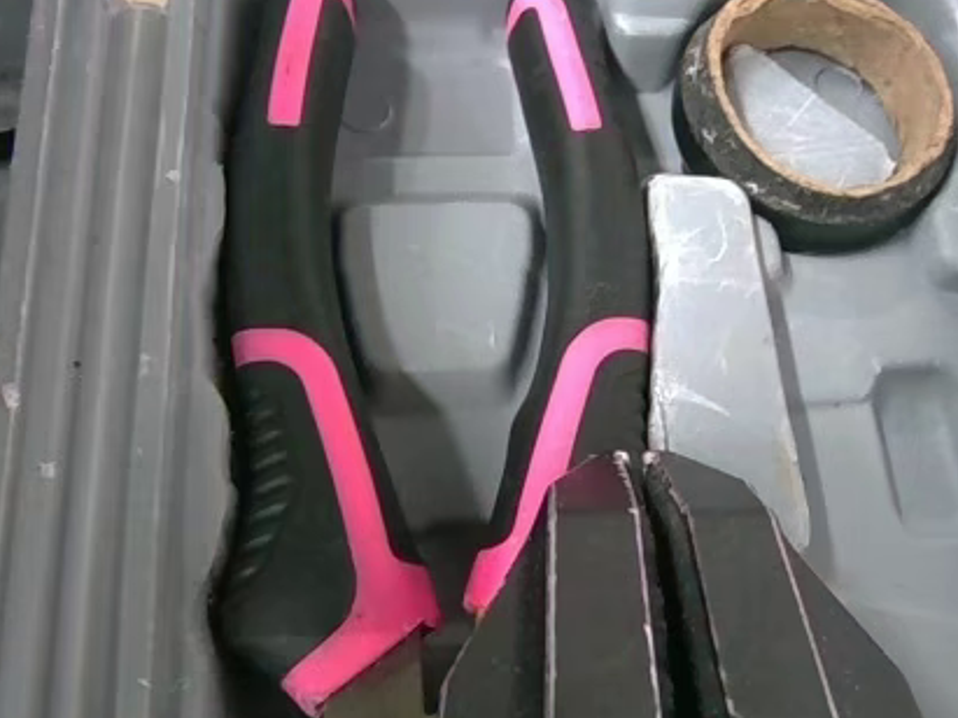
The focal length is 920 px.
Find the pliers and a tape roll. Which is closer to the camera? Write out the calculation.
Pliers: pixel (327, 583), depth ≈ 9.9 cm
Tape roll: pixel (809, 12), depth ≈ 13.7 cm
Compare the depths: 9.9 < 13.7
Closer: pliers
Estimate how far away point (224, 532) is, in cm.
10.1
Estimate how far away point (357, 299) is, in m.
0.119
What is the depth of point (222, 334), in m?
0.110
